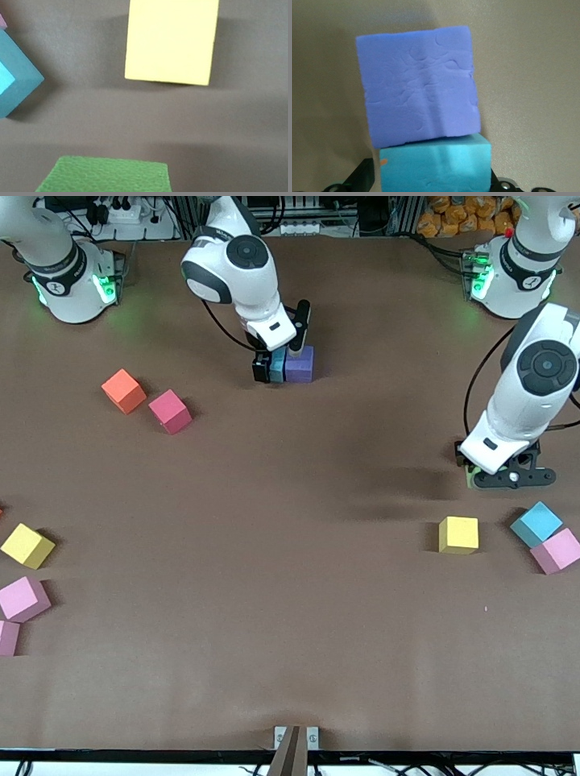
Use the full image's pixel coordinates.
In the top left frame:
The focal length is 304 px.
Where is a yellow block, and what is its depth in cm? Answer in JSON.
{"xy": [172, 37], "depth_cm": 20.8}
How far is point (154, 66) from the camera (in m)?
0.213
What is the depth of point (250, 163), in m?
0.279
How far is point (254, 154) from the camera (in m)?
0.277
